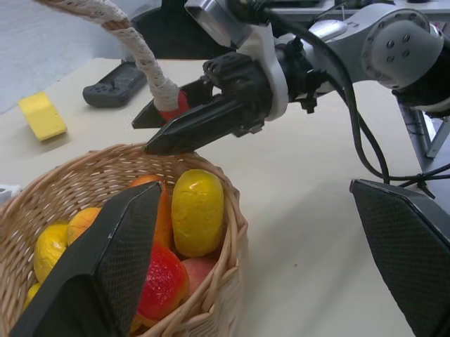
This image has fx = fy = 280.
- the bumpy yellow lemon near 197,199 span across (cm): 4.1
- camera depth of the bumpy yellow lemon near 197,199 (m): 0.212
